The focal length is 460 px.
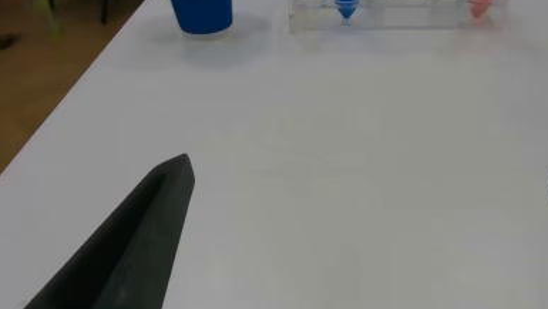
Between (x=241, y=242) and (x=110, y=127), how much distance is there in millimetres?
179

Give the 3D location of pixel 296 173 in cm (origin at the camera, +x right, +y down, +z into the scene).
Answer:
(1.8, 1.4, 34.1)

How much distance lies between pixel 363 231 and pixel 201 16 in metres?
0.315

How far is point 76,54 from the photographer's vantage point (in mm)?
2212

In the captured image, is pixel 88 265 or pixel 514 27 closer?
pixel 88 265

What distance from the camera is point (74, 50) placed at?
88.20 inches

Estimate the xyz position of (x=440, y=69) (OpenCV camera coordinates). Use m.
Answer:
(0.163, -0.083, 0.439)

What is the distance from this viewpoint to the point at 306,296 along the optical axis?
25.8 cm

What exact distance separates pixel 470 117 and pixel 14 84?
81.40 inches

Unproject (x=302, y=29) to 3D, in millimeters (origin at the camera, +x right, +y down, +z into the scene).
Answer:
(34, -139, 526)

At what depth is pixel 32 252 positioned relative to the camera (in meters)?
0.307

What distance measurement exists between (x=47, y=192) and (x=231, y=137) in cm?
13.8

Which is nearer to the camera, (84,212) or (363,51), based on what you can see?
(84,212)

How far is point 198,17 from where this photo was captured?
0.505 m

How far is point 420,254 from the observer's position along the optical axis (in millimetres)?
272

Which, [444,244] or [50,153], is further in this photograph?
[50,153]

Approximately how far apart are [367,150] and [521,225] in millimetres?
125

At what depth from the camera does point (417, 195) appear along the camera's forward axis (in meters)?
0.311

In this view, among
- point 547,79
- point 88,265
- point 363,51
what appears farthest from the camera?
point 363,51

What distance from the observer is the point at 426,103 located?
0.397 meters

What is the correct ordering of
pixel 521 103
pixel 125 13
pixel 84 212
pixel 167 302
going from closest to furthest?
pixel 167 302
pixel 84 212
pixel 521 103
pixel 125 13

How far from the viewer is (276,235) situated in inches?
11.66

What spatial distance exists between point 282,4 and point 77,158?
1.064ft
